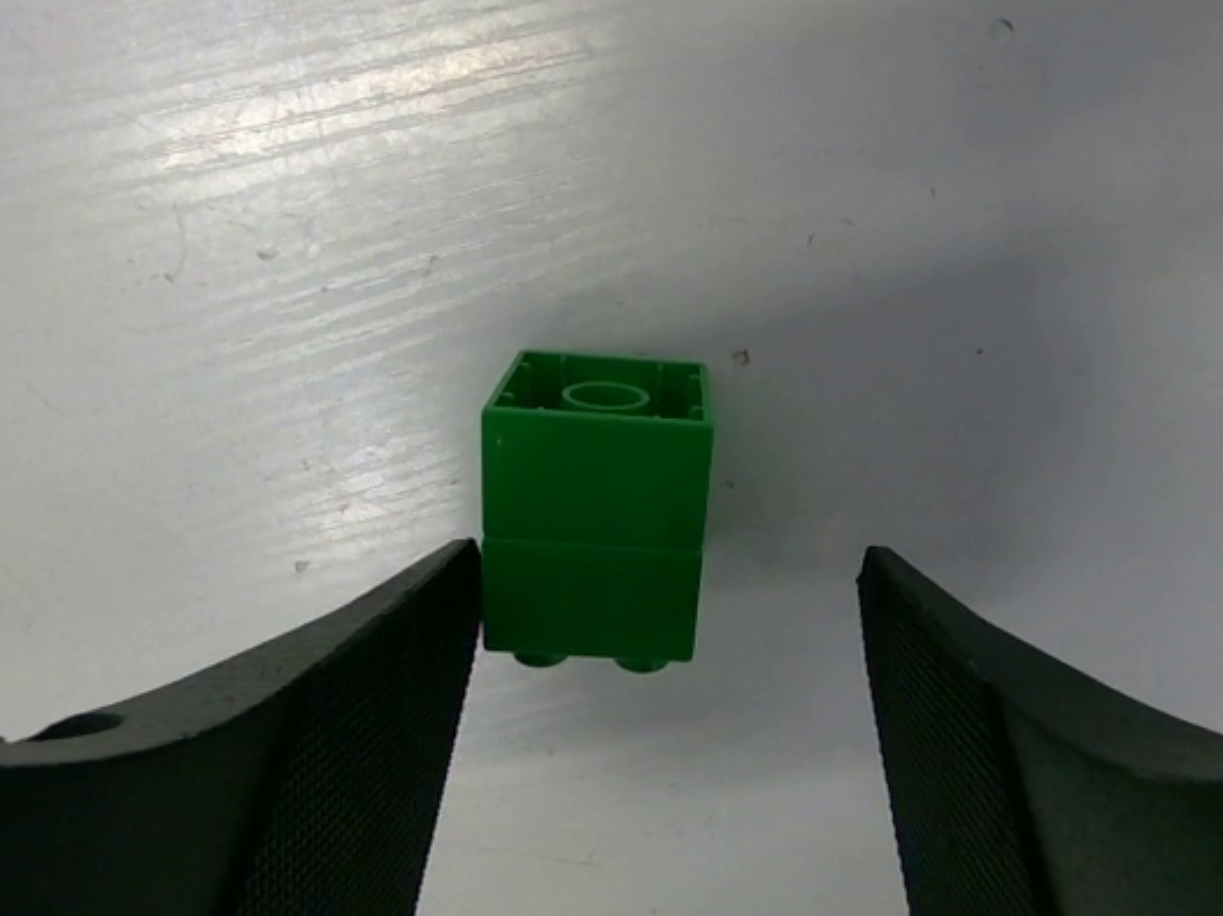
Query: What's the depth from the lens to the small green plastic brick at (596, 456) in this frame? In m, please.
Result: 0.123 m
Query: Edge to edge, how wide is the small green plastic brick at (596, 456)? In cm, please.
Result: 3.0 cm
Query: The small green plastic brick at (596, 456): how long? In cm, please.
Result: 4.7 cm
